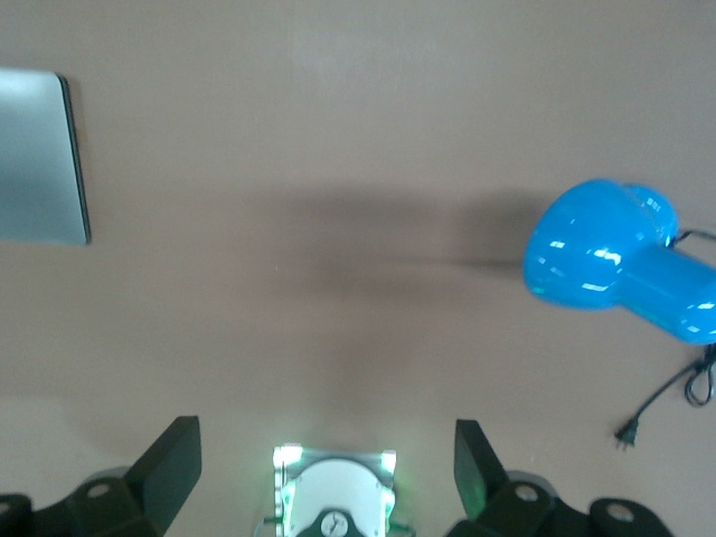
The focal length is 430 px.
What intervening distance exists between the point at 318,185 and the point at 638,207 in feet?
1.136

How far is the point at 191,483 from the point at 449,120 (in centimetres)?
47.4

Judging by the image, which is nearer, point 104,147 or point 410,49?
point 410,49

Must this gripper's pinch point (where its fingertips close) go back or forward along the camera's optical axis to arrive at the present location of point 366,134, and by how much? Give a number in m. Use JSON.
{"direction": "forward", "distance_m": 0.357}

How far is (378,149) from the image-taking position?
0.526 metres

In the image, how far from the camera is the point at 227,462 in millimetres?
709

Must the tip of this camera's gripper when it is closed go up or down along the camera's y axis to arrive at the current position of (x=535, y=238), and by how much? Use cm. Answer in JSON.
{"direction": "up", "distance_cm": 8.5}

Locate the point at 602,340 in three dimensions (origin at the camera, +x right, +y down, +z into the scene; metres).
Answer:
(0.340, 0.099, 0.605)

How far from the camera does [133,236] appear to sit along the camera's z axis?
1.891ft

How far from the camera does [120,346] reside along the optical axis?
25.11 inches

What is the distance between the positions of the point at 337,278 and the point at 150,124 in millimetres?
300

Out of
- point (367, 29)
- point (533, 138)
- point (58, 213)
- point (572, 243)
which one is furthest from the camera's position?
point (58, 213)

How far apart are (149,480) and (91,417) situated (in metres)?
0.710

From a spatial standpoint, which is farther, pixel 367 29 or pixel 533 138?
pixel 533 138

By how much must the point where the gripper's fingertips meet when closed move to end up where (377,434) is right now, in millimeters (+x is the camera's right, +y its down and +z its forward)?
(37, 198, 514)

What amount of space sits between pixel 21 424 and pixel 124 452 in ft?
0.552

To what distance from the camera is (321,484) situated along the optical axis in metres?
0.665

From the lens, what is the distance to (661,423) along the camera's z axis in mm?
651

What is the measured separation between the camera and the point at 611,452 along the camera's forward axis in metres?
0.673

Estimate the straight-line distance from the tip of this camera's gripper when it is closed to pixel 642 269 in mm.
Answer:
263

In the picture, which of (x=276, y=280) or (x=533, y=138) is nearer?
(x=533, y=138)

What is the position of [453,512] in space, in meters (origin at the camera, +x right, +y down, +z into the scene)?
(0.158, 0.413, 0.730)

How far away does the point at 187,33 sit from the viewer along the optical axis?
0.489m

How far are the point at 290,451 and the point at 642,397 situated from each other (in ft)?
1.788

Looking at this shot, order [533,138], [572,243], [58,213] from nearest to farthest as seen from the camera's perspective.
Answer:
1. [572,243]
2. [533,138]
3. [58,213]

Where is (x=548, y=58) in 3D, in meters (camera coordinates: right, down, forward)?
(0.212, -0.239, 0.485)

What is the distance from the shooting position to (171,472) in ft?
0.412
